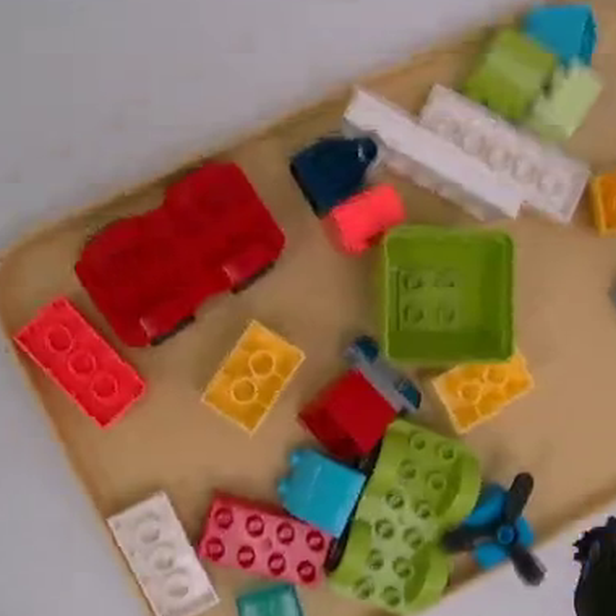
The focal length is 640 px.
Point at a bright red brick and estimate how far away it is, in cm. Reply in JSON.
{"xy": [80, 362], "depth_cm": 31.3}
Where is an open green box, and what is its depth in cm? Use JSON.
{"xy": [444, 297], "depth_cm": 32.1}
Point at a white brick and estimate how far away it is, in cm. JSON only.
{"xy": [161, 561], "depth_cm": 31.9}
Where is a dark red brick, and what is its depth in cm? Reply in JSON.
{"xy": [263, 537], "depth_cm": 31.7}
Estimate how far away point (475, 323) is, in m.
0.320
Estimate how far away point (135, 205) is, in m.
0.325
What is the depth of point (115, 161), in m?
0.329
